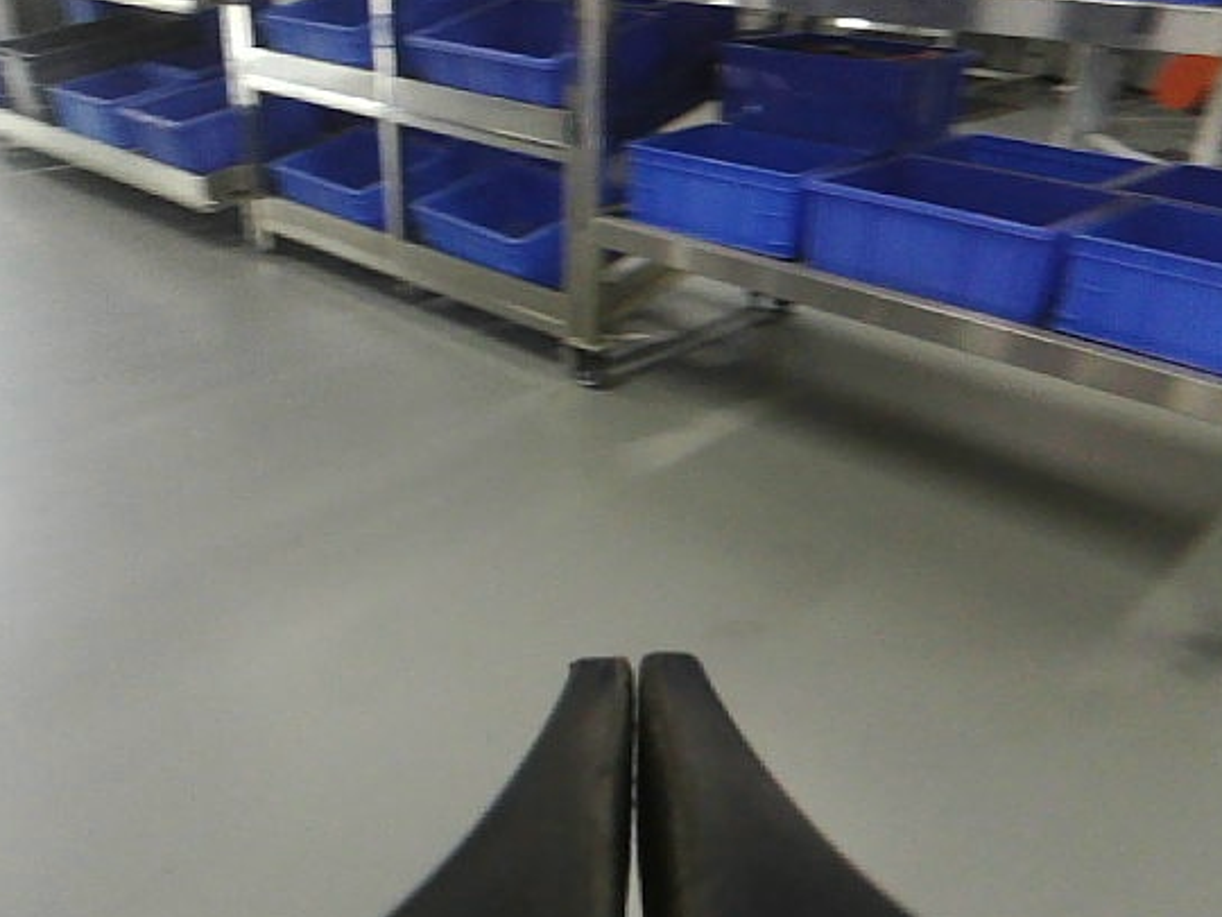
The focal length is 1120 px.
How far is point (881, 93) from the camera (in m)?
2.30
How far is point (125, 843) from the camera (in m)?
1.30
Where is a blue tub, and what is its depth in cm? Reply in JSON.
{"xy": [713, 182], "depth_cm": 220.0}
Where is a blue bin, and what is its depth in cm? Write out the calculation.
Position in the image: (944, 232)
Edge pixels: (808, 200), (1062, 257)
Size in the image = √((1062 - 808)² + (257 - 200)²) = 260 px
Physical size ≈ 47.2 cm
Depth = focal length × physical size / size in the image = 1120 × 47.2 / 260 = 203.3 cm
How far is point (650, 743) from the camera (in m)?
0.10
